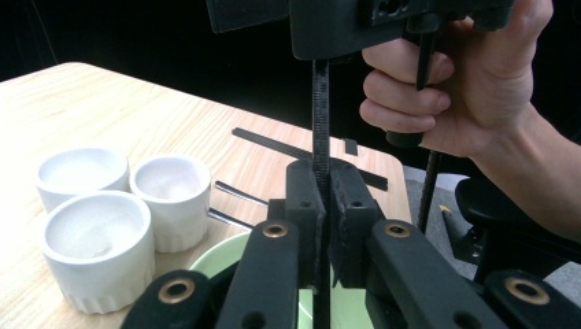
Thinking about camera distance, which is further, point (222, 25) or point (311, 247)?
point (222, 25)

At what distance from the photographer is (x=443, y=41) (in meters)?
0.19

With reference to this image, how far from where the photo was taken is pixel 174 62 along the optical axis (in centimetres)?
113.3

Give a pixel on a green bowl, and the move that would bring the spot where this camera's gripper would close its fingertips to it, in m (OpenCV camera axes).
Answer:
[211, 259], offset (-0.059, 0.052, 0.072)

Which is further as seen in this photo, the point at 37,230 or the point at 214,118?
the point at 214,118

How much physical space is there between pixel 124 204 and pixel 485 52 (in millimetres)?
259

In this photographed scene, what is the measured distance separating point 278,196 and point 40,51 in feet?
4.59

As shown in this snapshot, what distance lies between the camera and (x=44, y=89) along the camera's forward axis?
16.98 inches

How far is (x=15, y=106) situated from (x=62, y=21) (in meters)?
1.08

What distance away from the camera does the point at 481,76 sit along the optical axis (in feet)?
0.59

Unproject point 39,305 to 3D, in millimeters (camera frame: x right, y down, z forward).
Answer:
(-181, 101, 212)

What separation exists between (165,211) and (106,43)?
125.5cm

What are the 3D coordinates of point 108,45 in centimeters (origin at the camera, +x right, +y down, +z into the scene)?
(-72.8, -47.4, 117.8)

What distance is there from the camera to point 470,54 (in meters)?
0.18

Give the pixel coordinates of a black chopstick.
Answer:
(319, 117)

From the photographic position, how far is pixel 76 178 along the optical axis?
254 mm

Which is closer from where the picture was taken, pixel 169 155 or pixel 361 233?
pixel 361 233

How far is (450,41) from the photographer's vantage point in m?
0.19

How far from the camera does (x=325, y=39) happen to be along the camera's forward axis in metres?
0.09
